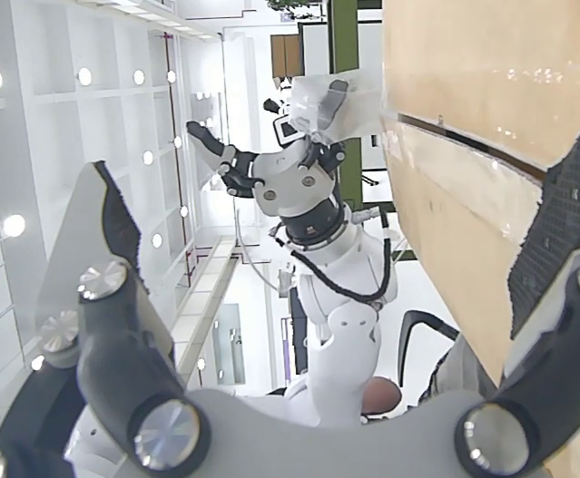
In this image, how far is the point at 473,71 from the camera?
15.1 cm

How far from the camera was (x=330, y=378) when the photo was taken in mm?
497

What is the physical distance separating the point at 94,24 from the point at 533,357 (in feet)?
22.028

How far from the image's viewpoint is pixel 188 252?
7277mm

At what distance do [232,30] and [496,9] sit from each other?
23.310 feet

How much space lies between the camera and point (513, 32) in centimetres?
11.3

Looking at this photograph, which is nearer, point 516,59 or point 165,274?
point 516,59

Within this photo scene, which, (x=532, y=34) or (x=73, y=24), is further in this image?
(x=73, y=24)

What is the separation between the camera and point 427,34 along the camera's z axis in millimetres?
221

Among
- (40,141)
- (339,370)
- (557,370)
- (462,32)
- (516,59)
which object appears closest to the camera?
(557,370)

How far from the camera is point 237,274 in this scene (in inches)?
273.44

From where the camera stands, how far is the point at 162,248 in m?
7.116

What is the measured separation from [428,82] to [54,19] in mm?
6082

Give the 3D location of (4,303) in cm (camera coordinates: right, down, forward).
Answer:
(-289.8, 61.7, 487.8)

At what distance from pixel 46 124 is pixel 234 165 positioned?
558.3 centimetres

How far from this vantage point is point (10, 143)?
468.4cm

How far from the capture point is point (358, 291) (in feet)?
1.492

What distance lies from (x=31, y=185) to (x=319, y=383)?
206.88 inches

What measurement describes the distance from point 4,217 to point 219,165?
5.283m

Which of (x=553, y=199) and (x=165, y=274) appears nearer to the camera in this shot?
(x=553, y=199)

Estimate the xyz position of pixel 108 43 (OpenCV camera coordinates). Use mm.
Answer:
(-2558, -2653, 5789)

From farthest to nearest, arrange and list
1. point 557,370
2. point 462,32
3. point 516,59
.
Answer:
point 462,32 → point 516,59 → point 557,370

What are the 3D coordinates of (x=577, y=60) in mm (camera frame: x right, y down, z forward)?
(66, -40, 86)
